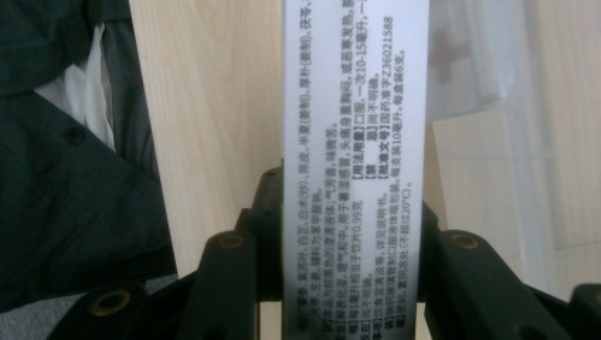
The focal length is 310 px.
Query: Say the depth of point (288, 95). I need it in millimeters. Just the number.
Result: 66
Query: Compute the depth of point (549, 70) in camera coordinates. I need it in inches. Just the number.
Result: 9.7
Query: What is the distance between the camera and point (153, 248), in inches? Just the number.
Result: 12.7
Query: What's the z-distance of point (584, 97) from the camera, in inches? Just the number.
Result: 9.8
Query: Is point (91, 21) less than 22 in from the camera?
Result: yes
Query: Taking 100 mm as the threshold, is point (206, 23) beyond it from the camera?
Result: yes
